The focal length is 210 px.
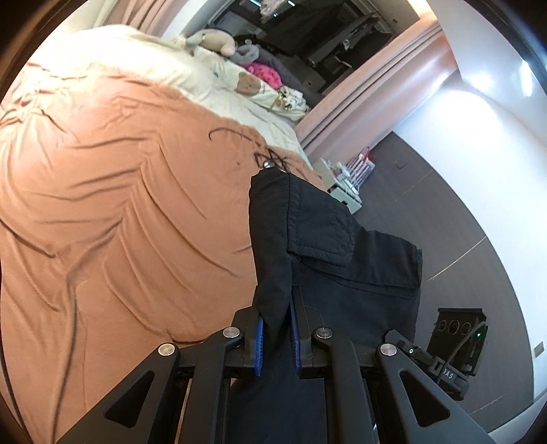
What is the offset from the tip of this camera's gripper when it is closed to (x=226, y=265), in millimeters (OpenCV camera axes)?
(-82, 16, 225)

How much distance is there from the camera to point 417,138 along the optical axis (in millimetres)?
1390

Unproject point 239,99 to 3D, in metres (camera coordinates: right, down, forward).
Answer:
(-0.207, -0.826, 1.068)

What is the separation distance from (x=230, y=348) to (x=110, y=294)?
231mm

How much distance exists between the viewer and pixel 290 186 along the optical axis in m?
0.137

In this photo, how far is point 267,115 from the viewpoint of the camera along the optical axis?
48.11 inches

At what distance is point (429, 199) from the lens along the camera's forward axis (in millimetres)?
1255

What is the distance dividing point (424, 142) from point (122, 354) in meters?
2.093

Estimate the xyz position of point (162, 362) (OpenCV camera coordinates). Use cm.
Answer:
(-3.8, 4.3, 5.4)

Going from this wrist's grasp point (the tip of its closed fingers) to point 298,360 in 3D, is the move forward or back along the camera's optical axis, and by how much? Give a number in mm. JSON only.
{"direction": "back", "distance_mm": 65}

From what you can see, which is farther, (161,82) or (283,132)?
(283,132)

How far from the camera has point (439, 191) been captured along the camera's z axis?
3.910 feet

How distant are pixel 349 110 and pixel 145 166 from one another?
1505mm

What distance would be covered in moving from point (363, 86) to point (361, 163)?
0.662 meters

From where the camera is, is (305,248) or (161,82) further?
(161,82)

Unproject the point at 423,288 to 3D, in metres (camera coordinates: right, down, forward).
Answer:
(1.032, 0.359, 1.153)

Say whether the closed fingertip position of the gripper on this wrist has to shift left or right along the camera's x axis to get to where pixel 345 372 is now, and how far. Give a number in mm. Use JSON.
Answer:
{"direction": "right", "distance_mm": 22}

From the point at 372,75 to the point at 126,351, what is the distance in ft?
6.026

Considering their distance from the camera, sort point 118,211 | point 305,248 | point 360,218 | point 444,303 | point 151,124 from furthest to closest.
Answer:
1. point 360,218
2. point 444,303
3. point 151,124
4. point 118,211
5. point 305,248

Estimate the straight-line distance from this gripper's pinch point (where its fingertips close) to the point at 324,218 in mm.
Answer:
59

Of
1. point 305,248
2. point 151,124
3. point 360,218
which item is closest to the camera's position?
point 305,248

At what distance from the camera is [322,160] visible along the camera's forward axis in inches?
63.61

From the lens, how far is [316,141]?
1.511 meters

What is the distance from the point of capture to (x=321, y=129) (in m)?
1.436

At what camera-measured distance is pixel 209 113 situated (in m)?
0.673

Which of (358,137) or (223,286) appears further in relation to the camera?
(358,137)

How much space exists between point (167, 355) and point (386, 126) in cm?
201.6
